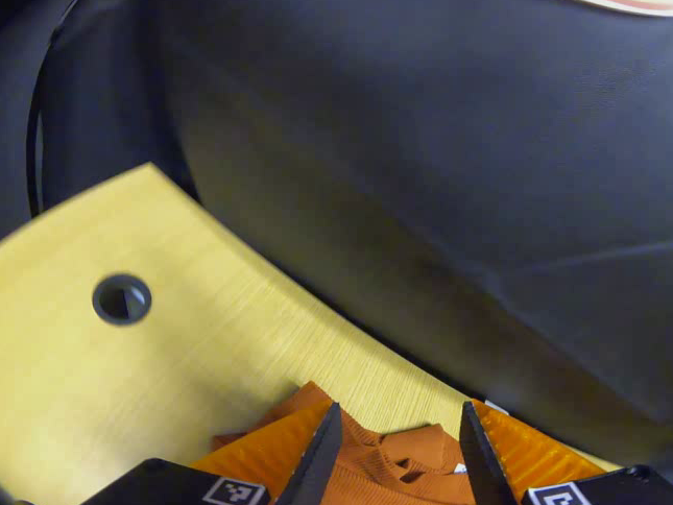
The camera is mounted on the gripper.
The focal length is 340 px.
<question>Compared with the surface at (543, 453), is the surface at (183, 211) closer to the camera?</question>
<answer>no</answer>
<question>What distance is the surface at (237, 312) from the camera at? Roughly is fine.</question>
<answer>0.30 m</answer>
<question>Of the surface at (254, 335) and the surface at (437, 82), which one is farther from the camera?</question>
<answer>the surface at (254, 335)</answer>
